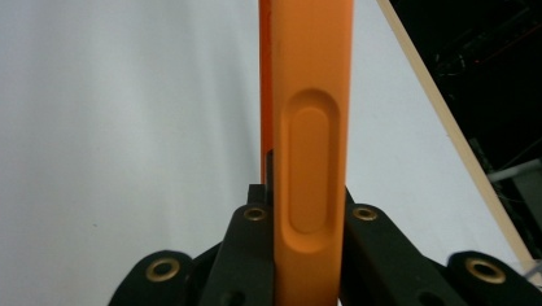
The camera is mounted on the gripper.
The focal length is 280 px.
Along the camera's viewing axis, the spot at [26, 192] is 0.146 m out.
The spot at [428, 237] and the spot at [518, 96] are 1.571 m apart.
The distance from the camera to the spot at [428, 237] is 0.277 m.
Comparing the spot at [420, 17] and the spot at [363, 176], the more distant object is the spot at [420, 17].
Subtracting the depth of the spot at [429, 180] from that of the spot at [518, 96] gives 1.057 m.
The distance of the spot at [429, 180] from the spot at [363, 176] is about 0.105 m.
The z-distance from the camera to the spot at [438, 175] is 0.335 m.
